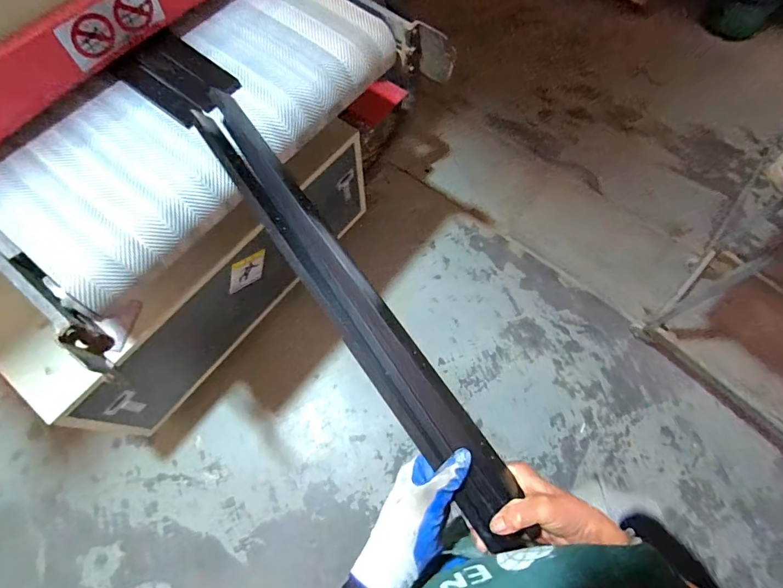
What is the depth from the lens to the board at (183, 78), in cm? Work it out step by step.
Edges: (109, 67), (240, 86)
True span across the view ≈ 23.9 cm
Span in the image = √((240 − 109)² + (86 − 67)²) = 132 px
Focal length ≈ 420 px
Depth = focal length × true span ÷ span in the image = 420 × 23.9 ÷ 132 = 76.0 cm
